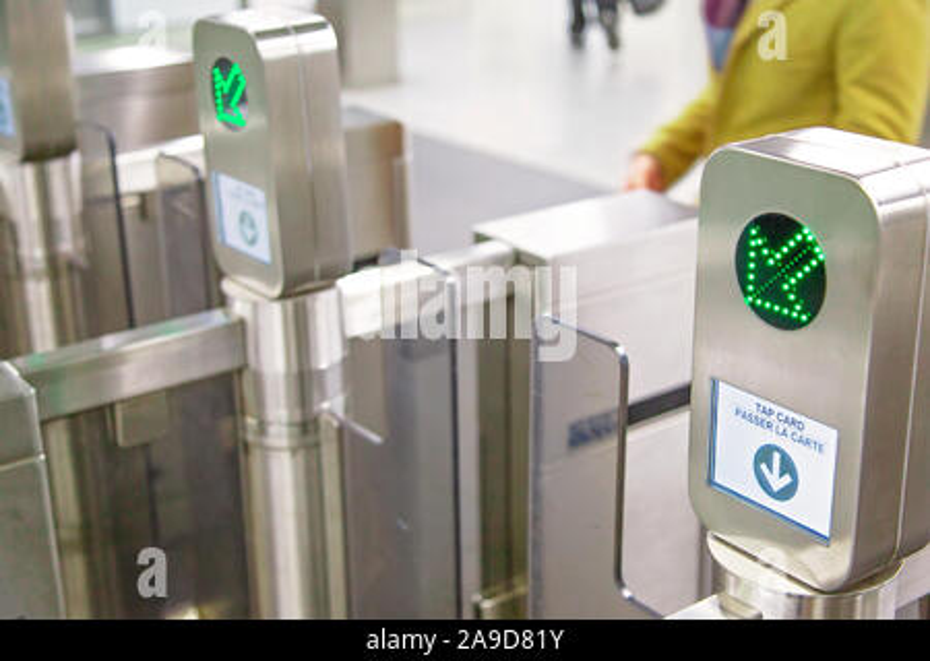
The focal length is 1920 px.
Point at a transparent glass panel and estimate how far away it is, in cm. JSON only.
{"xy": [404, 471], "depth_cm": 265.6}
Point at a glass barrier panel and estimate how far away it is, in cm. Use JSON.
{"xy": [596, 486], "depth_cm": 244.0}
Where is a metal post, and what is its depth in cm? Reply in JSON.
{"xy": [294, 451], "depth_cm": 253.6}
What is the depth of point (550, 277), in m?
2.510
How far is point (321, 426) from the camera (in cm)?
254.4
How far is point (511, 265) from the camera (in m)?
2.547
